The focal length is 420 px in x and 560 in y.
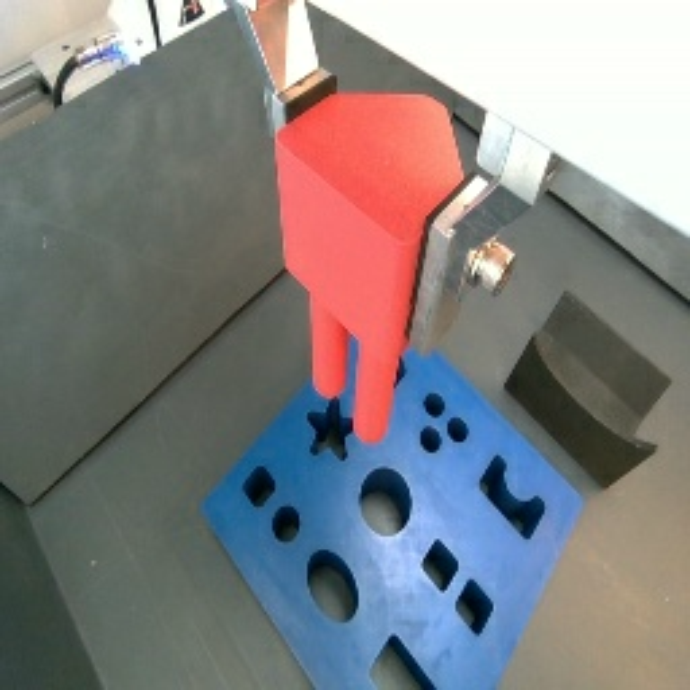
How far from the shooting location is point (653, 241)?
0.508m

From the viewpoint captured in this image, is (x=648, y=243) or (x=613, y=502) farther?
(x=648, y=243)

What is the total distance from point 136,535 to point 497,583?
0.310 m

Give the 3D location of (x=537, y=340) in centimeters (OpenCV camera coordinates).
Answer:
(18.7, -0.5, 39.2)

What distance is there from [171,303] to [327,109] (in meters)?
0.333

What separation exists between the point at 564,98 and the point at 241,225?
42.3cm

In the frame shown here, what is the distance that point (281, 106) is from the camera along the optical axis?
0.133m

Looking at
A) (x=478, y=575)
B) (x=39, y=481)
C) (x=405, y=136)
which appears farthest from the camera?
(x=39, y=481)

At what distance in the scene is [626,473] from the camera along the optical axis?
37.4 centimetres

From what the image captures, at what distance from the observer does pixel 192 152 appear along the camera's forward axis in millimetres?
419

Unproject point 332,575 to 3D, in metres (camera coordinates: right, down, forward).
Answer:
(-0.004, 0.149, 0.367)

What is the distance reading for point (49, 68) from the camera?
64.5cm

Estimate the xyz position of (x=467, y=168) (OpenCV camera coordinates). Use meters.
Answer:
(0.181, -0.187, 0.583)

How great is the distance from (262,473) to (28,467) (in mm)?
214

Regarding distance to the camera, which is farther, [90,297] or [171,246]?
[171,246]

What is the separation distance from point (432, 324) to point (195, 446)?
0.341 meters

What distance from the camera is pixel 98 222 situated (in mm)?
379

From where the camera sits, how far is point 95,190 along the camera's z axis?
37.5cm

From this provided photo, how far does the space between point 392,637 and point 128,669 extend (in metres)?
0.213

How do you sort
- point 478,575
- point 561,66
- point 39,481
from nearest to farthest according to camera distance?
point 561,66 → point 478,575 → point 39,481

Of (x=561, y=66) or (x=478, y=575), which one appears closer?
(x=561, y=66)

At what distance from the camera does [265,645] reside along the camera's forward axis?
1.136 ft

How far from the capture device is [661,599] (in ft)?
1.200
